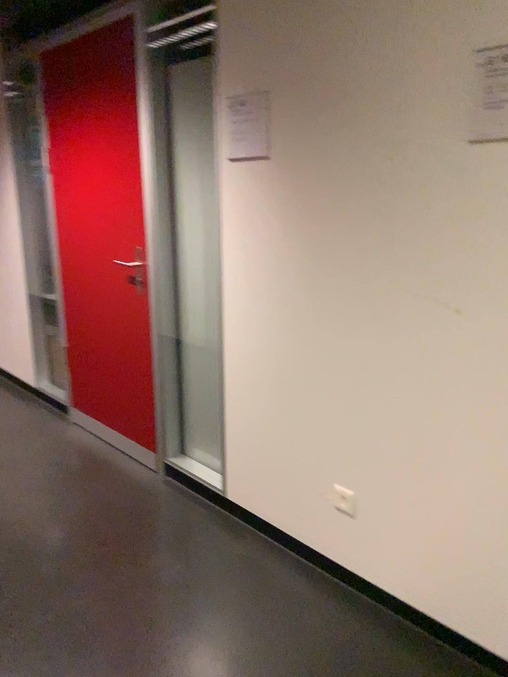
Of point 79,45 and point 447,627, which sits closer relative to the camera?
point 447,627

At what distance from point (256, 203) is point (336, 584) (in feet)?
4.59

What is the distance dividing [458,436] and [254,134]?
1.19 meters

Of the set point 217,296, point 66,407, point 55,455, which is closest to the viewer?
point 217,296

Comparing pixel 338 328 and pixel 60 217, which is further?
pixel 60 217

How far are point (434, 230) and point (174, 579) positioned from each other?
1.51 metres

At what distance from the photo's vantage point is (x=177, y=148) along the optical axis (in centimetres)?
244

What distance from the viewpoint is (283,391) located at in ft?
6.81

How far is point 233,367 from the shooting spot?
7.40ft

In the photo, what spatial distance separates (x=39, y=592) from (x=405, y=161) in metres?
1.88

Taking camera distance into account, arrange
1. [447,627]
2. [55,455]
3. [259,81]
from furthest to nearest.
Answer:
[55,455] > [259,81] > [447,627]

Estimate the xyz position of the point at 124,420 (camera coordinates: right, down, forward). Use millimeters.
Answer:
(-694, 483, 3037)

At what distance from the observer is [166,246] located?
2564 mm

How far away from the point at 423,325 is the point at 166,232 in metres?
1.36

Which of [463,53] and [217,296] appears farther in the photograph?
[217,296]

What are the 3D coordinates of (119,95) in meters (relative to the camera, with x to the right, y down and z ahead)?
(-0.60, -1.06, 2.54)

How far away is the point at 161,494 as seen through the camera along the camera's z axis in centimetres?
267

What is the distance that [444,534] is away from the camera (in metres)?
1.67

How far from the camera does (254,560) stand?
2160 millimetres

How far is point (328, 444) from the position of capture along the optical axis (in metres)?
1.96

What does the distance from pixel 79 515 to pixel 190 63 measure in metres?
1.98

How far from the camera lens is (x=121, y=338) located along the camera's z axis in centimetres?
290

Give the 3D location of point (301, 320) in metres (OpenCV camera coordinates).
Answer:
(0.17, -0.04, 1.95)
